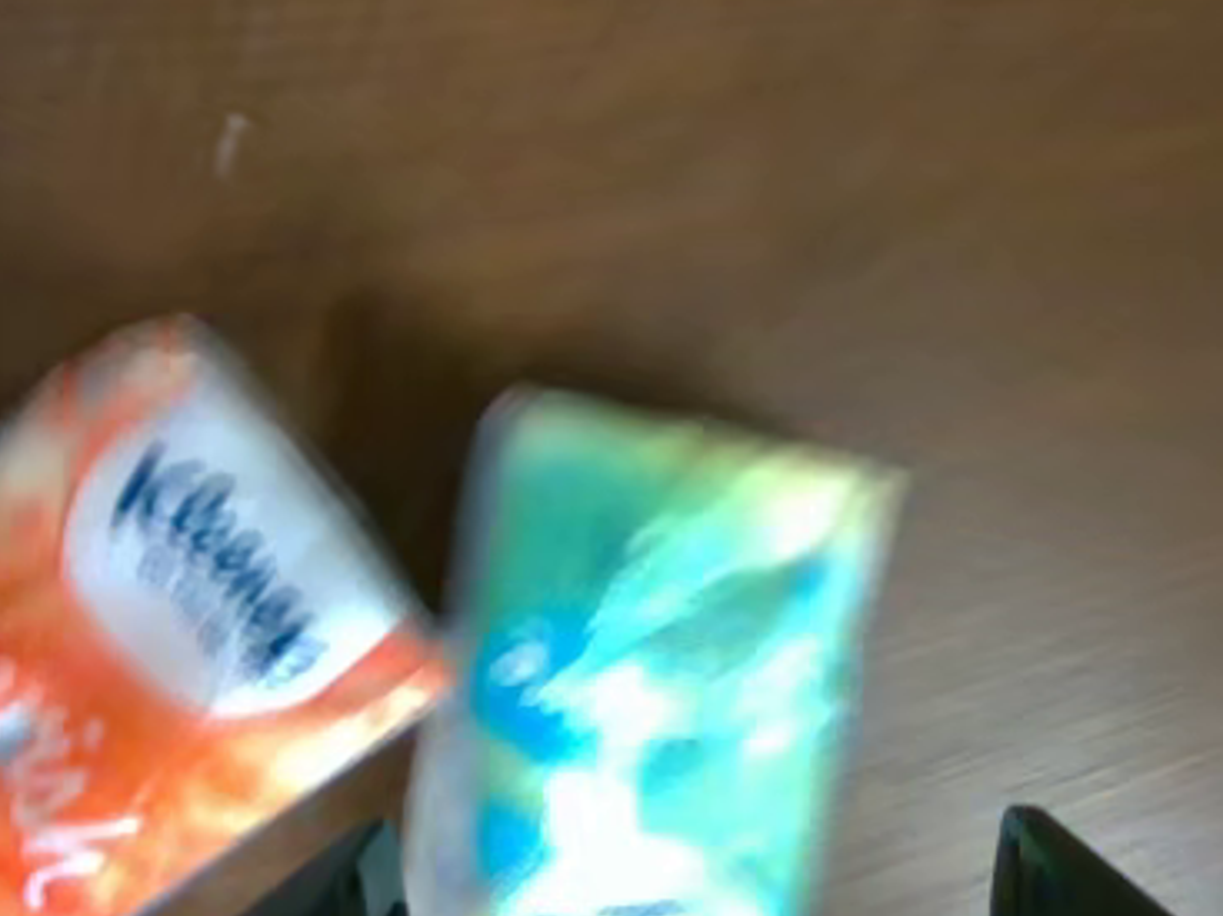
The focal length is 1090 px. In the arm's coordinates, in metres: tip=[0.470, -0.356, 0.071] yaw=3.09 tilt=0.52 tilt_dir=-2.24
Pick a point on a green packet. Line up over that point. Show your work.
Green packet: at (671, 537)
Spot straight below the gripper: (596, 749)
Offset right in the picture ≈ 0.010 m
Offset up in the picture ≈ 0.027 m
Picture right, in the arm's axes = (cos(yaw), sin(yaw)) = (cos(3.09), sin(3.09)) = (-0.999, 0.052)
Picture up, in the arm's axes = (-sin(yaw), cos(yaw)) = (-0.052, -0.999)
Move = offset right · picture right + offset up · picture up = 0.010 · (-0.999, 0.052) + 0.027 · (-0.052, -0.999) = (-0.011, -0.026) m
Target = tip + move = (0.470, -0.356) + (-0.011, -0.026) = (0.459, -0.382) m
Length of the move = √((-0.011)² + (-0.026)²) = 0.028 m
Lined up already (within 0.02 m)? 0.028 ≥ 0.02, so no
